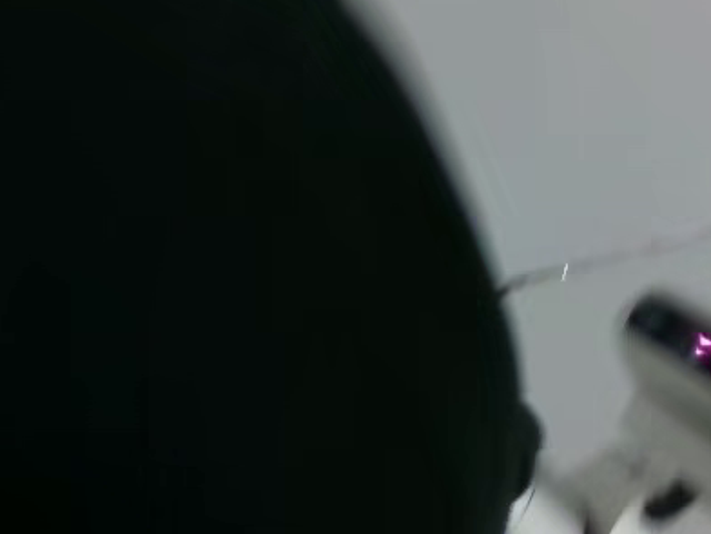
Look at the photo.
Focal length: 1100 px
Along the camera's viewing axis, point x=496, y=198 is 75 centimetres out.
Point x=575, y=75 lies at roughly 75 centimetres from the camera.
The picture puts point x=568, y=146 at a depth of 75 centimetres.
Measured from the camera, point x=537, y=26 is 76 centimetres away.
